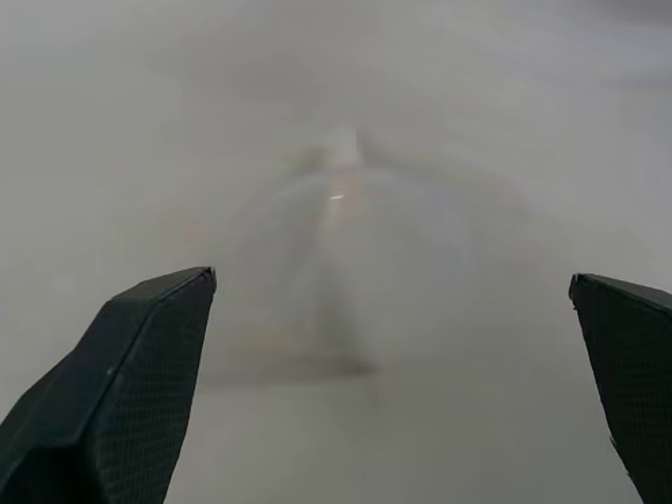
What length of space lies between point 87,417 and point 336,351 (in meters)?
0.089

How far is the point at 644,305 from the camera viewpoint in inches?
2.93

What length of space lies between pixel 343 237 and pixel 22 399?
11.8 centimetres

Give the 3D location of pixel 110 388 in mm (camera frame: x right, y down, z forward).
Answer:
(-25, 15, 61)

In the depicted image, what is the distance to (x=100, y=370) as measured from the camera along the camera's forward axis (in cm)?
6.3

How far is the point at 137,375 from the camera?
0.217 ft

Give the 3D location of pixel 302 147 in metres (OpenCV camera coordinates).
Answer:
(-0.012, -0.037, 0.191)

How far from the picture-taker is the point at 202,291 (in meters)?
0.092

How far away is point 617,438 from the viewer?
0.084 meters

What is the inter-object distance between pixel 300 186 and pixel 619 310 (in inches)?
4.64

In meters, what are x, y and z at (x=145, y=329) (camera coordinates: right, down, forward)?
(-0.024, 0.010, 0.069)

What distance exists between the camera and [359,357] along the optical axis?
0.142 meters

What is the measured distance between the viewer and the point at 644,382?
75 mm

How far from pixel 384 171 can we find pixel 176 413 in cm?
12.9

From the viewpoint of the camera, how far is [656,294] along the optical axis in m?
0.077

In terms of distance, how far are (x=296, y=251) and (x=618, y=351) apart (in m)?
0.100

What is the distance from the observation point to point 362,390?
5.23 inches

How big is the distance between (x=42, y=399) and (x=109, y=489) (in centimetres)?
1.3
